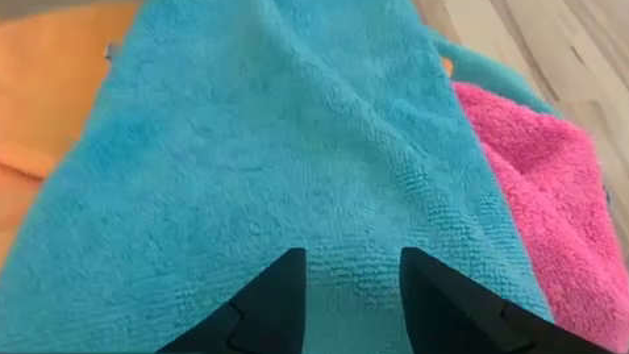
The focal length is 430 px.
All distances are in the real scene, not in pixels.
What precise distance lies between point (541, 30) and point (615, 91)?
0.077 metres

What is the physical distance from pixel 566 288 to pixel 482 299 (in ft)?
0.414

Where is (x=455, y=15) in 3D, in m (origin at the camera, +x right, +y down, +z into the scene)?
(0.116, -0.133, 0.353)

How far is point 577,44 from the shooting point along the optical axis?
1.124 feet

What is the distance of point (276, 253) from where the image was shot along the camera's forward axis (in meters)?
0.131

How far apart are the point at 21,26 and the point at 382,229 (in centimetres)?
27.8

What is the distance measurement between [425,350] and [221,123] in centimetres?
12.1

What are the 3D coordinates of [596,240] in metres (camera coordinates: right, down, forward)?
(0.131, 0.029, 0.195)

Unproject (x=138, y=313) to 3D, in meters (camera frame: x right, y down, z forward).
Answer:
(-0.052, 0.040, 0.124)

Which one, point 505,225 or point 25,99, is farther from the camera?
point 25,99

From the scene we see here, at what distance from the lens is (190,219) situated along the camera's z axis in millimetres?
142

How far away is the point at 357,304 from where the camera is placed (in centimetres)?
12.2

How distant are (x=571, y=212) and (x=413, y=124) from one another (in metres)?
0.089

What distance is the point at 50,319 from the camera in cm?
12.4

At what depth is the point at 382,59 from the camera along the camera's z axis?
21.4 centimetres

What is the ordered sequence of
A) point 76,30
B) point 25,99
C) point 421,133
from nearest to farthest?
point 421,133
point 25,99
point 76,30

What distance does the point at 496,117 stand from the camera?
21.5cm

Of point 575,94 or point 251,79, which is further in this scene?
point 575,94

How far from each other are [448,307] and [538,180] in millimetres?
143

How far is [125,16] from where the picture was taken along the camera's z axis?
29.7 centimetres

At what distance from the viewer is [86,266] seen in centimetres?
13.3

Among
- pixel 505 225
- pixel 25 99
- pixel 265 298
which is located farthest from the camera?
pixel 25 99

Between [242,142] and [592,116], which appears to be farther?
[592,116]
